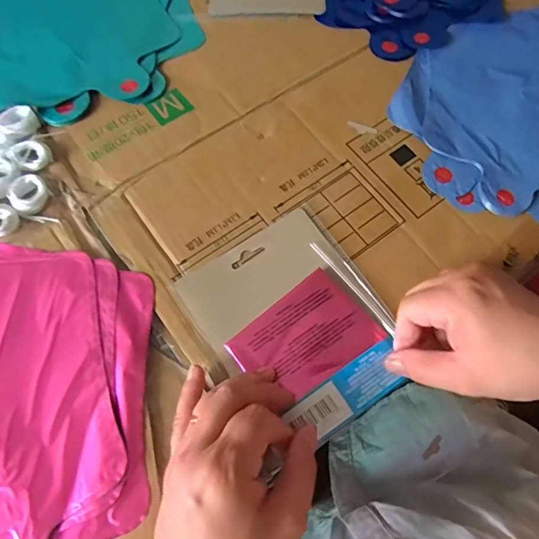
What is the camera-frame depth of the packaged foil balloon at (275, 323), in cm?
32.2
